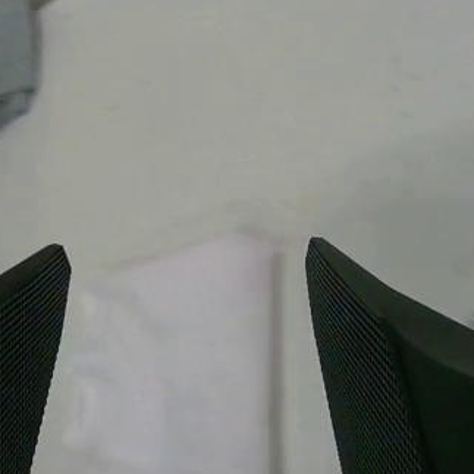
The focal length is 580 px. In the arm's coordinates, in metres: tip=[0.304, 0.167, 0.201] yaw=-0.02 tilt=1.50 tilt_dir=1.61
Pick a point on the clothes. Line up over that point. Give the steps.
Clothes: at (172, 380)
Spot straight below the gripper: (447, 383)
Error right in the image ≈ -0.164 m
Error up in the image ≈ 0.033 m
Image right, in the arm's axes = (cos(yaw), sin(yaw)) = (cos(-0.02), sin(-0.02)) = (1.000, -0.020)
Image up, in the arm's axes = (-sin(yaw), cos(yaw)) = (0.020, 1.000)
Move = error right × image right + error up × image up = -0.164 × (1.000, -0.020) + 0.033 × (0.020, 1.000) = (-0.163, 0.036) m
New position = tip + move = (0.304, 0.167) + (-0.163, 0.036) = (0.141, 0.203) m
Length of the move = √((-0.163)² + 0.036²) = 0.167 m
Lined up already (within 0.02 m)? 0.167 ≥ 0.02, so no
